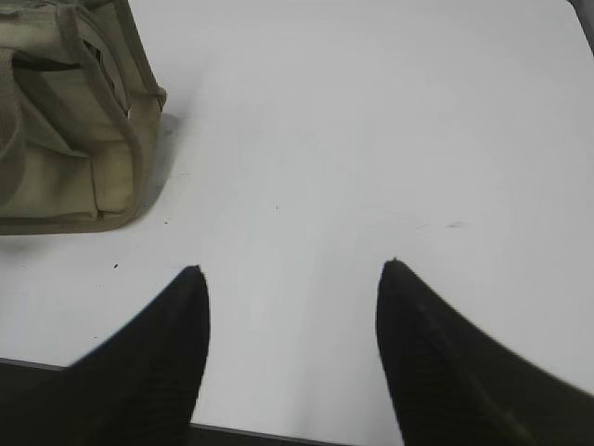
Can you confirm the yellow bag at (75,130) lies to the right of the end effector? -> no
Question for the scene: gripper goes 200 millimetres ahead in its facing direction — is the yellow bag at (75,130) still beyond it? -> yes
